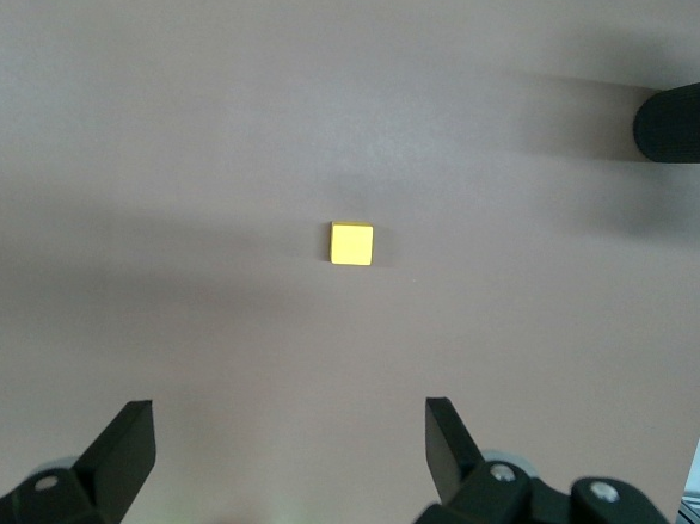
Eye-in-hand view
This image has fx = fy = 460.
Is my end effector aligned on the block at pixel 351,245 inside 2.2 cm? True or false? false
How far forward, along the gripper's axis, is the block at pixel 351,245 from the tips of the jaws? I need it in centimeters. ~42.3 cm
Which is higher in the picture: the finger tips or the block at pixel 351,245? the block at pixel 351,245
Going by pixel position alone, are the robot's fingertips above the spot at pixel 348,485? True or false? true
